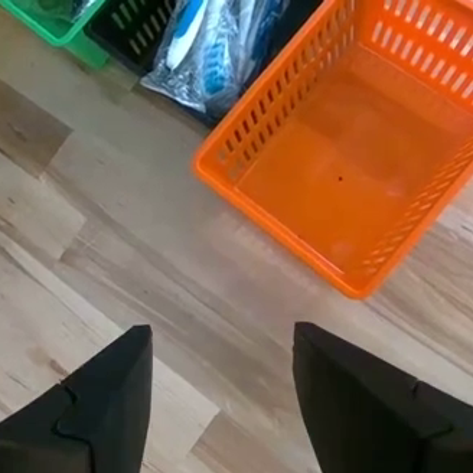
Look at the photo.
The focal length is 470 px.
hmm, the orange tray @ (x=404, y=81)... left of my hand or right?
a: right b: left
a
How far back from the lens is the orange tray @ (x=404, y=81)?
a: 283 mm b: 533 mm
a
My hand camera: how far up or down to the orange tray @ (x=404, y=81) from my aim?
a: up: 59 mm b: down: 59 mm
a
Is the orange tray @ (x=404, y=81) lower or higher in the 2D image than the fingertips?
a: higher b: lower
a
